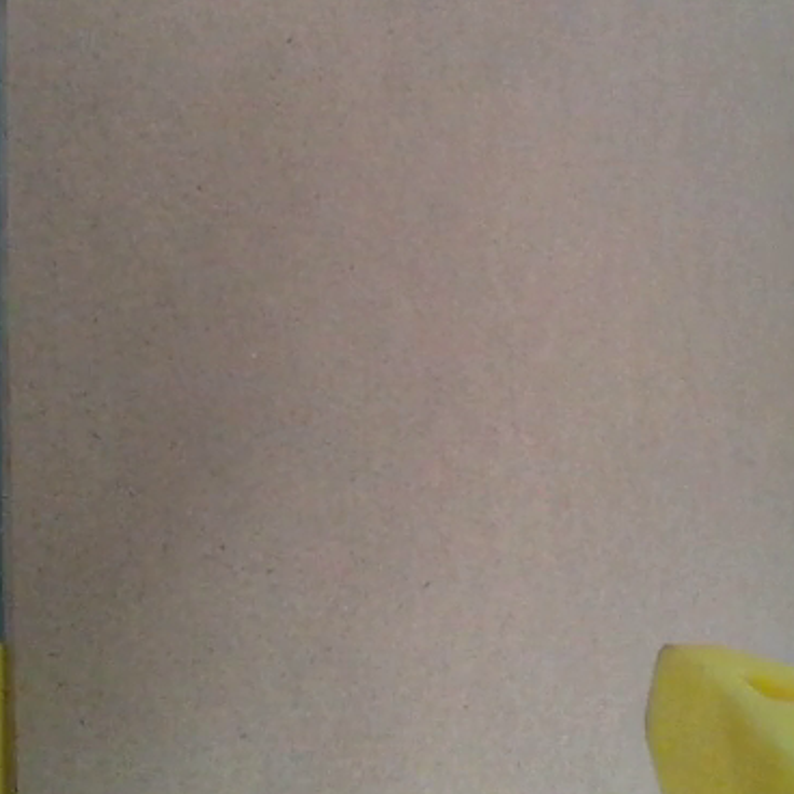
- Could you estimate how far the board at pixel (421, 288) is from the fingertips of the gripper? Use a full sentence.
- The Euclidean distance from the gripper fingertips to the board at pixel (421, 288) is 8.6 centimeters.
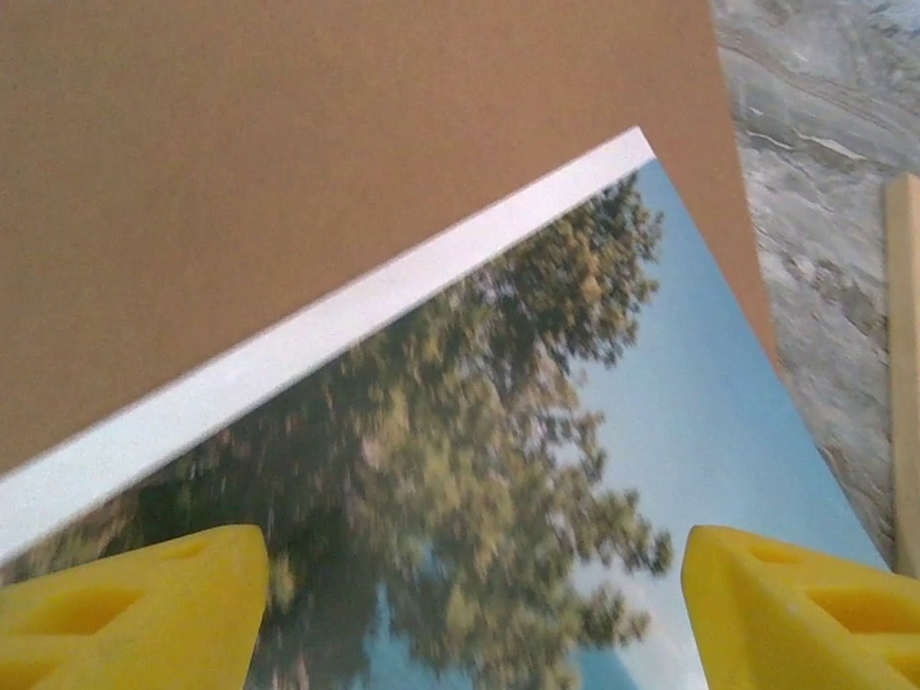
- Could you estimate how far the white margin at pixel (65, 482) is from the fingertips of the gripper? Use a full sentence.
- The Euclidean distance from the gripper fingertips to the white margin at pixel (65, 482) is 10.9 centimeters.
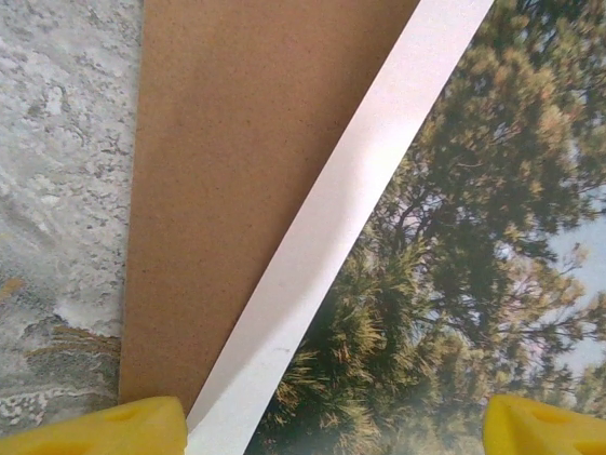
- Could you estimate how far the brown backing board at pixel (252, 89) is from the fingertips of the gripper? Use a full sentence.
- The Euclidean distance from the gripper fingertips to the brown backing board at pixel (252, 89) is 7.9 centimeters.
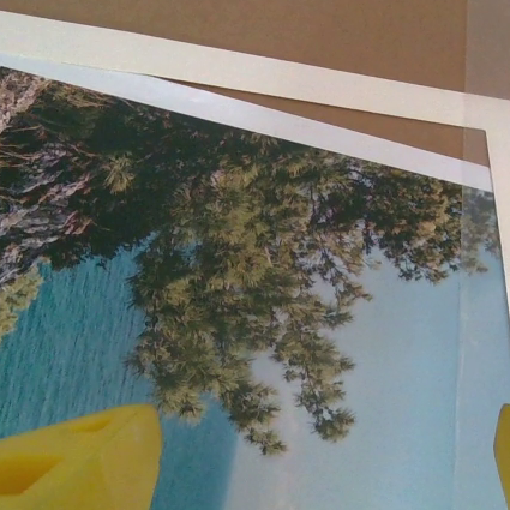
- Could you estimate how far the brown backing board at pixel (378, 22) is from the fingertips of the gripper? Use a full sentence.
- The Euclidean distance from the gripper fingertips to the brown backing board at pixel (378, 22) is 26.4 centimeters.
